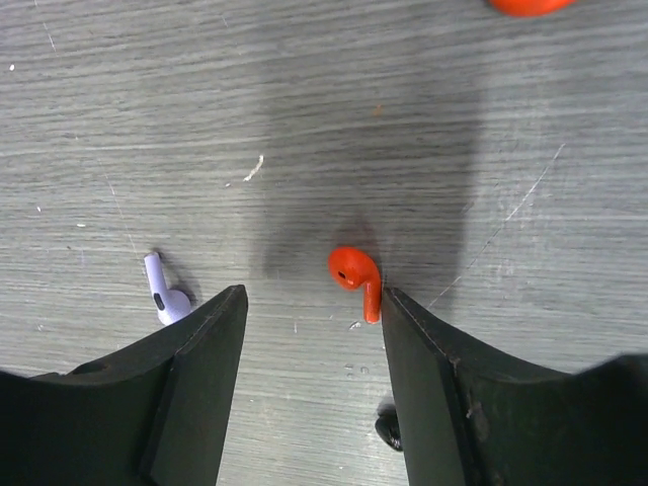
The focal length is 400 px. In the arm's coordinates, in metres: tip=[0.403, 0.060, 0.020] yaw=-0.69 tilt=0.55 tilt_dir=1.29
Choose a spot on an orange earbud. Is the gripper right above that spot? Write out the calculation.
Orange earbud: pixel (351, 268)
Spot straight below the gripper: (317, 286)
Error right in the picture ≈ 0.015 m
Error up in the picture ≈ 0.012 m
Picture right, in the arm's axes = (cos(yaw), sin(yaw)) = (cos(-0.69), sin(-0.69)) = (0.771, -0.637)
Picture up, in the arm's axes = (-sin(yaw), cos(yaw)) = (0.637, 0.771)
Move = error right · picture right + error up · picture up = 0.015 · (0.771, -0.637) + 0.012 · (0.637, 0.771) = (0.019, 0.000) m
New position = tip + move = (0.403, 0.060) + (0.019, 0.000) = (0.422, 0.060) m
Distance to move = √(0.019² + 0.000²) = 0.019 m
Lined up (within 0.02 m)? 0.019 < 0.02, so yes
